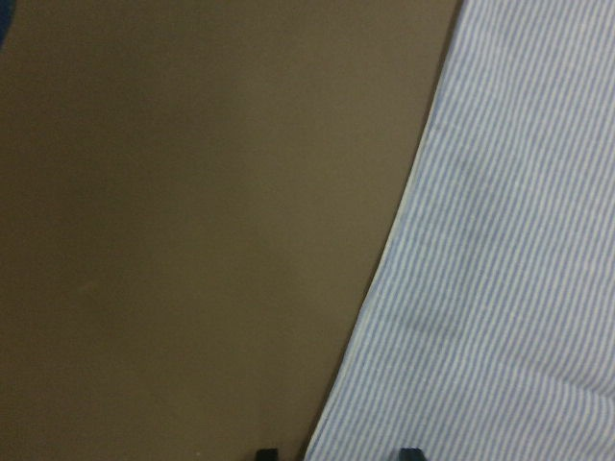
<question>From where this photo was taken, how far away is the point at (6, 366)? Use mm. A rough figure will do. Don't use digits.</question>
<answer>One hundred fifty-five millimetres.</answer>
<question>For this image, determine the depth of the point at (102, 157). Use mm. A rough figure will do. Don't use digits.</question>
<answer>One hundred fifty-nine millimetres.</answer>
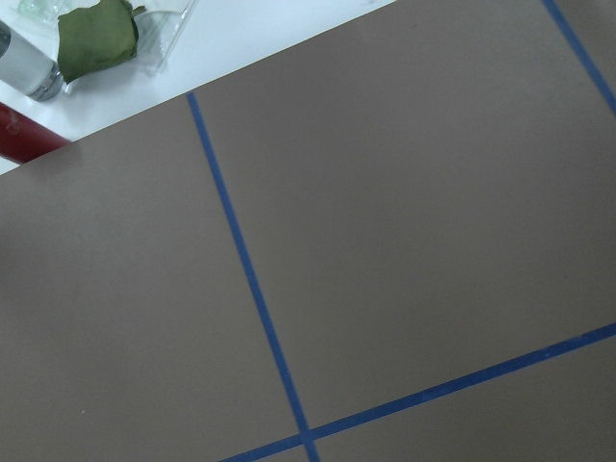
<question>From where this photo was taken, how far away is the point at (290, 298)? Use mm. A rough figure will do. Don't use digits.</question>
<answer>Four hundred fifty millimetres.</answer>
<question>For this image, determine the depth of the point at (414, 110). Use mm. A rough figure will do. Don't use digits.</question>
<answer>Four hundred sixty-seven millimetres.</answer>
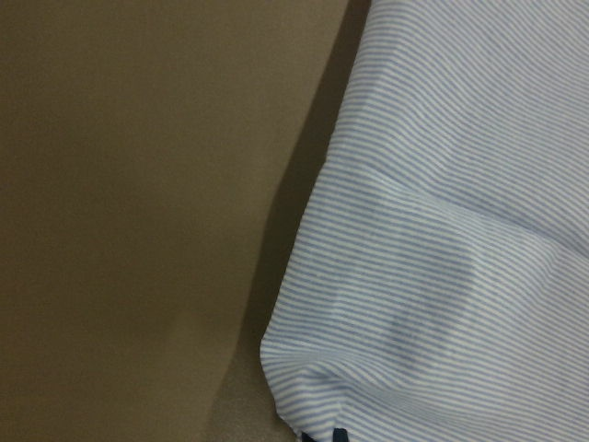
<question>From where this photo was taken, how far away is the point at (123, 424)? Use mm. A rough figure will do. Don't use digits.</question>
<answer>One hundred fifty-five millimetres.</answer>
<question>For this image, determine the depth of the point at (56, 22). Use mm. A rough figure will do. Don't use digits.</question>
<answer>One hundred forty-four millimetres.</answer>
